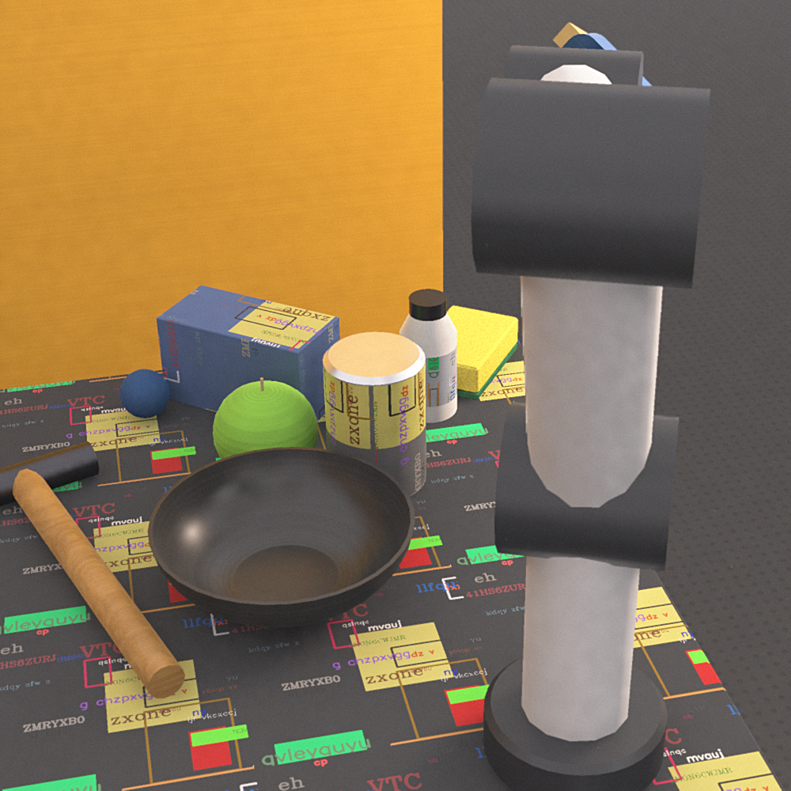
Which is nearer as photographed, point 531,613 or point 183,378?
point 531,613

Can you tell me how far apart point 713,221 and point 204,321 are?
269.3 centimetres

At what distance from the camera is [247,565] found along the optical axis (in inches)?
41.00

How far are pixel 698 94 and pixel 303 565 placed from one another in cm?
54.0

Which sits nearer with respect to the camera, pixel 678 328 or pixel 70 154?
pixel 70 154

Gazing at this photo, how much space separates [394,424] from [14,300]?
633 mm

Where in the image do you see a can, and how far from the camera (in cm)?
(378, 403), 105.7 cm

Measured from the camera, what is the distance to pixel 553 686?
2.728ft

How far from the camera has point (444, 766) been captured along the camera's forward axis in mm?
880

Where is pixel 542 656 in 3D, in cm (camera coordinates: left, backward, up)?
(-8.1, -82.7, -14.4)

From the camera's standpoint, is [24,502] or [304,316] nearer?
[24,502]

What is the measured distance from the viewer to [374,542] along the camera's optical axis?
1041 millimetres

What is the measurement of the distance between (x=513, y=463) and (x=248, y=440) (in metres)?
0.369

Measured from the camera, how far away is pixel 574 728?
842 millimetres

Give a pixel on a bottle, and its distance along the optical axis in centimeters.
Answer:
[437,350], 117.0 centimeters

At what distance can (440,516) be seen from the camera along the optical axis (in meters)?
1.093

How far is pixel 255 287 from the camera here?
1.601 m

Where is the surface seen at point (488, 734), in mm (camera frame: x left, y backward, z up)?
(-54, -866, -196)

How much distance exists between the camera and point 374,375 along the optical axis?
105.2 cm
